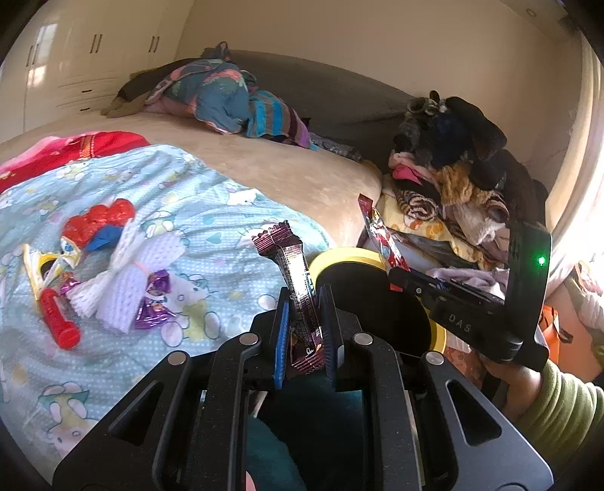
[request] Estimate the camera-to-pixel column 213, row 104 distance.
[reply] approx. 88.3 centimeters
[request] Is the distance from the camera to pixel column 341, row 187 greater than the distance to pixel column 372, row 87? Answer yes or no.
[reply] no
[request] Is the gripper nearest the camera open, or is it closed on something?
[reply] It is closed on a shiny wrapped bar.
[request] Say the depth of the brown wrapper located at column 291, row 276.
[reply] approx. 10.9 centimeters
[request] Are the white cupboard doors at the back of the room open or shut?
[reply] The white cupboard doors are shut.
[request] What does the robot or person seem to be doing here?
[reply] Wrapped snacks and other small items seem to be getting picked up from the bed, perhaps to go into the bin.
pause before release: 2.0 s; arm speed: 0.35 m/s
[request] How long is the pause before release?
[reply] The pause before release is 2.0 s.
